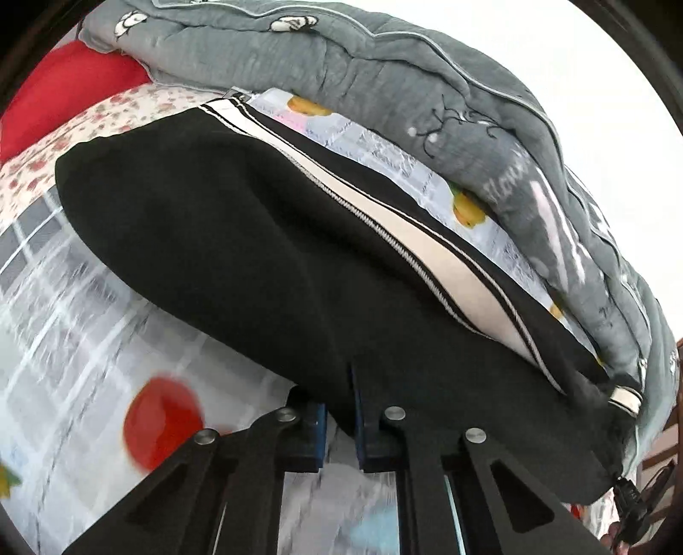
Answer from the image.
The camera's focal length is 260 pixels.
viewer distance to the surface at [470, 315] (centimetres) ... 17.0
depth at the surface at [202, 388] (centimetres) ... 10.9
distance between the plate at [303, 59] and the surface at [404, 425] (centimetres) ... not in view
